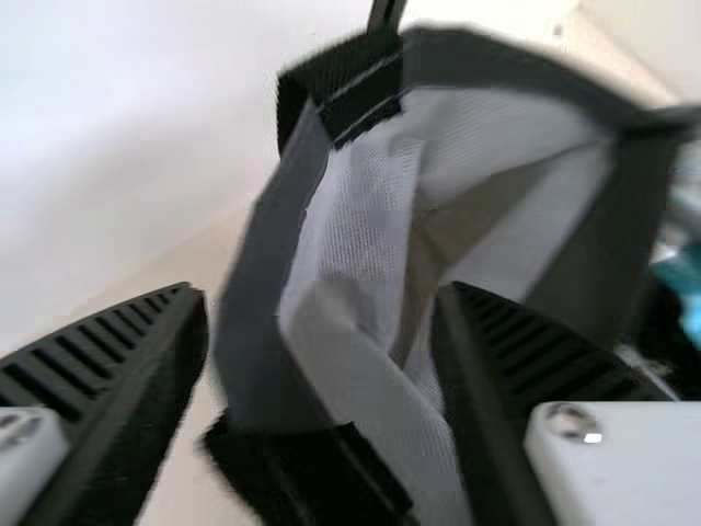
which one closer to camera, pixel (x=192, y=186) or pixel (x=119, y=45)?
Pixel (x=119, y=45).
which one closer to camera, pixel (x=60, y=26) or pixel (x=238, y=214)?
Pixel (x=60, y=26).
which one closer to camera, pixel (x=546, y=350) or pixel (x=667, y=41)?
Pixel (x=546, y=350).
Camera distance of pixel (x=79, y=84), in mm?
199 millimetres.
